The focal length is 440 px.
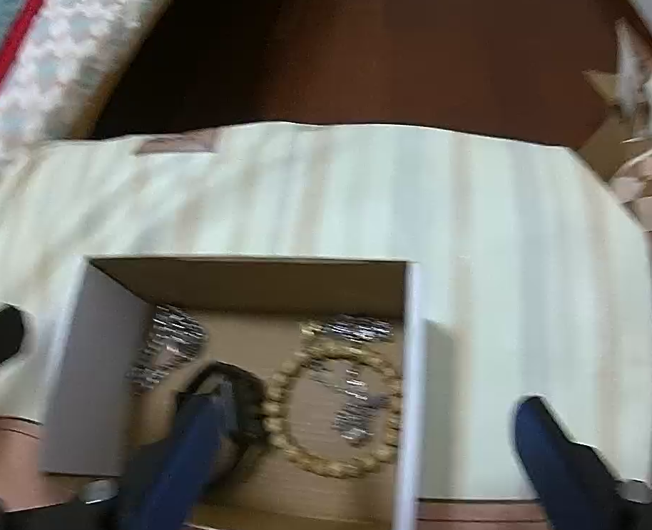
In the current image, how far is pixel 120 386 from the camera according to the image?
0.244 m

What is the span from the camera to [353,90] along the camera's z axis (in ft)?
3.147

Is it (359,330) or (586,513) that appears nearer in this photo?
(586,513)

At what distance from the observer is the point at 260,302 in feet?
0.805

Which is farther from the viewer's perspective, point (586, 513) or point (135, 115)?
point (135, 115)

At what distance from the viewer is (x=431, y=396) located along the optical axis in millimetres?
223

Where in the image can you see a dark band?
(241, 406)

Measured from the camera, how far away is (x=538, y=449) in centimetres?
8.9

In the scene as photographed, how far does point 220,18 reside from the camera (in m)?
1.202

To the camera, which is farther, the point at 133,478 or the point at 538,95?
the point at 538,95

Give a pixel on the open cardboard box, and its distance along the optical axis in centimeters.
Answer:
(84, 370), 21.2 centimeters

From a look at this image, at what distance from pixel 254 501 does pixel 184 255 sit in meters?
0.137

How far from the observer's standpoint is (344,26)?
3.542 ft

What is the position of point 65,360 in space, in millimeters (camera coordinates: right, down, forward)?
(-138, 48, 199)

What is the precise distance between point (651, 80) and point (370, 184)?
639mm

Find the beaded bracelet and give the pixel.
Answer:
[337,413]

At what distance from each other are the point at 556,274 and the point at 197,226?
23.2 centimetres

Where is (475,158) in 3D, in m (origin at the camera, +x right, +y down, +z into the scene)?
(0.098, -0.072, 0.275)

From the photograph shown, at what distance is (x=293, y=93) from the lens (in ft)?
3.234

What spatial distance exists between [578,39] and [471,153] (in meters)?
1.040
